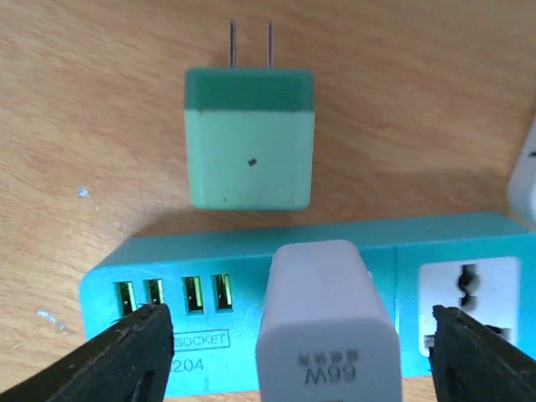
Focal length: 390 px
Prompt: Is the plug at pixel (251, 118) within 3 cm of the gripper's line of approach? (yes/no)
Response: No.

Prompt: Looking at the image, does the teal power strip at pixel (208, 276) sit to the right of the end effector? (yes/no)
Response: No.

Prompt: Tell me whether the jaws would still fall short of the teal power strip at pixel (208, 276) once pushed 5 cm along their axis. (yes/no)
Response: No.

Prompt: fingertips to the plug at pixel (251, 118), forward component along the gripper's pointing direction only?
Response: Estimated 4.6 cm.

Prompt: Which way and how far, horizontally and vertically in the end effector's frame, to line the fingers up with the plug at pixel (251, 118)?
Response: It's 1.5 cm left and 4.0 cm up in the gripper's frame.

